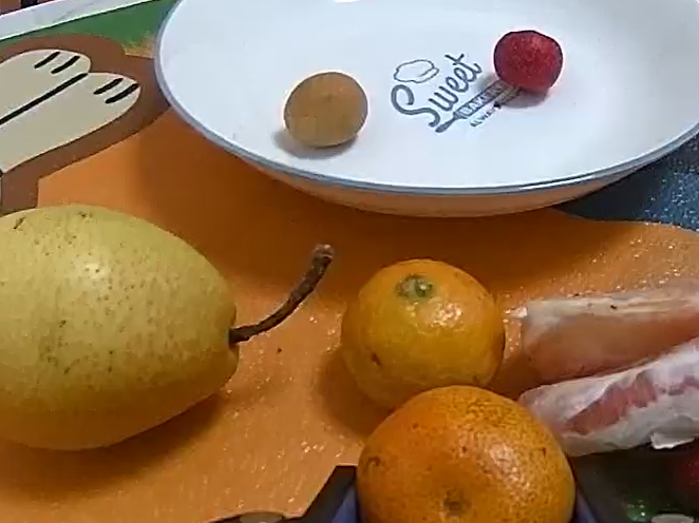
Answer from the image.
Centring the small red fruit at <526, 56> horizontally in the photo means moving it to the left.
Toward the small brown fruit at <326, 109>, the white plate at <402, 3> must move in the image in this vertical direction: down.
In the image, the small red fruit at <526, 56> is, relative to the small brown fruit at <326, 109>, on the right.
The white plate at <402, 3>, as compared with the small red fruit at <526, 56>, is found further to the left in the image.
